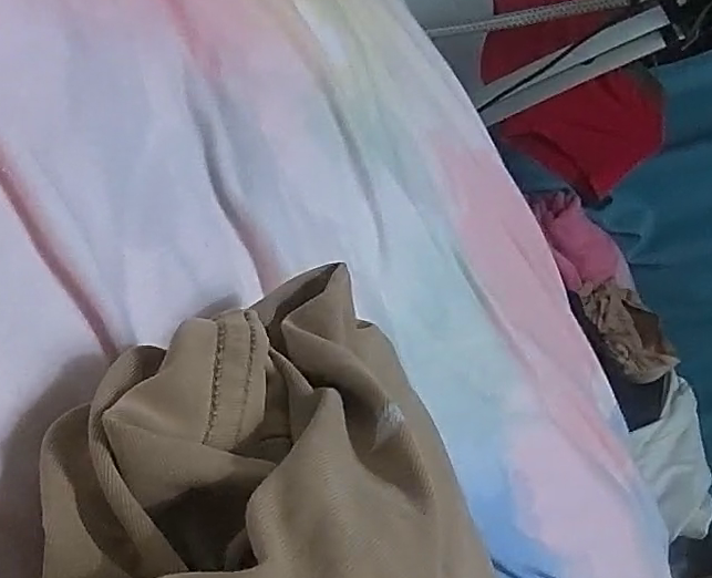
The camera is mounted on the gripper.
The distance from the camera to the surface at 635,492 is 30 inches.
Between the surface at 687,197 and the surface at 23,268, the object deeper in the scene is the surface at 687,197.
The real-world distance between the surface at 220,66 and the surface at 635,492 is approximately 24 inches.
In the depth comparison of the surface at 220,66 and the surface at 124,476, the closer one is the surface at 124,476.
Depth-wise, of the surface at 710,222 and the surface at 546,69, the nearer is the surface at 546,69.
The vector from the surface at 124,476 to the surface at 710,222 has a length of 68 inches.
Taking depth into account, the surface at 546,69 and the surface at 687,197 are 27 inches apart.
